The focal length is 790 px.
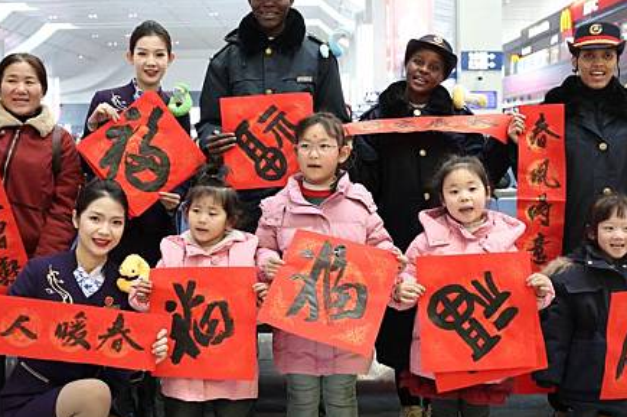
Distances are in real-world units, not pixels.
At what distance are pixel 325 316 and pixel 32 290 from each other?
1009 mm

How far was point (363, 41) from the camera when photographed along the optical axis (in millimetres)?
20831

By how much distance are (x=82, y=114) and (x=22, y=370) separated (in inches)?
1559

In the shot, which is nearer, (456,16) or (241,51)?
(241,51)

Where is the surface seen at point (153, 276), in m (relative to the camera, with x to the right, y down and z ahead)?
(-0.53, 0.23, 2.64)

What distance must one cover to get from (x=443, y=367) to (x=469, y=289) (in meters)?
0.27

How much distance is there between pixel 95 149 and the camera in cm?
304

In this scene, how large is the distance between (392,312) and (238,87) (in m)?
1.08

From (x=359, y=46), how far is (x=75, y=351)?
20.5m

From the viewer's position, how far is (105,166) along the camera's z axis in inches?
119

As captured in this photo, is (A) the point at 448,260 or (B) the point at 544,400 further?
(B) the point at 544,400

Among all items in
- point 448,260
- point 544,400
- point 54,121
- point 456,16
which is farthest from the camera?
point 456,16

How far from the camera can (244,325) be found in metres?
2.64

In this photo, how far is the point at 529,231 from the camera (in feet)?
10.2

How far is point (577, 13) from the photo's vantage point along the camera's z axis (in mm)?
18608

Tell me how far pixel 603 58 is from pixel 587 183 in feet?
1.59

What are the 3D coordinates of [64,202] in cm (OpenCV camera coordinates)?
(-97, -2, 305)

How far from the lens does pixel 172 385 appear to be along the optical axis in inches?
105

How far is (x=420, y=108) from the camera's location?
313 centimetres

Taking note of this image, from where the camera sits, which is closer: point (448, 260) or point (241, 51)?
point (448, 260)

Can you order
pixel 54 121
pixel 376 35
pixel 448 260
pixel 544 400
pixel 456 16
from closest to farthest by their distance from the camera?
1. pixel 448 260
2. pixel 54 121
3. pixel 544 400
4. pixel 456 16
5. pixel 376 35

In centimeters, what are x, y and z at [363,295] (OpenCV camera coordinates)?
(16, 28, 258)

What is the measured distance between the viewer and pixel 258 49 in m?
3.13
